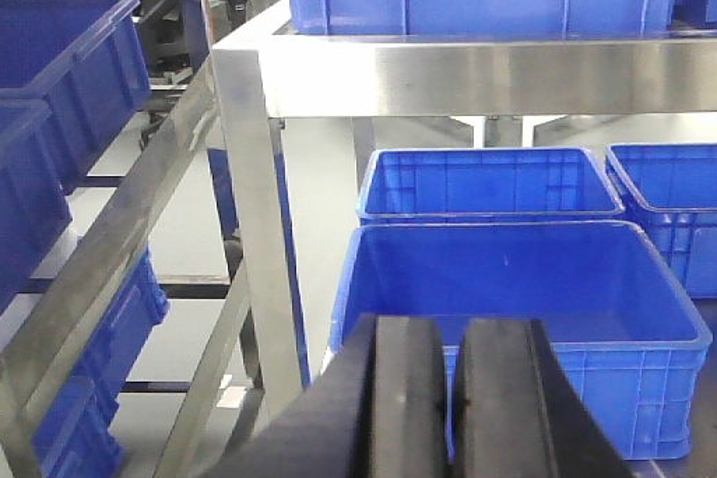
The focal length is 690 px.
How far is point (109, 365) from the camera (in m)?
1.05
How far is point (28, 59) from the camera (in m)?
1.19
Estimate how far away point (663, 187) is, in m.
1.34
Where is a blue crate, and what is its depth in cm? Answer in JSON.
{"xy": [492, 263], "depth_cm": 103.5}
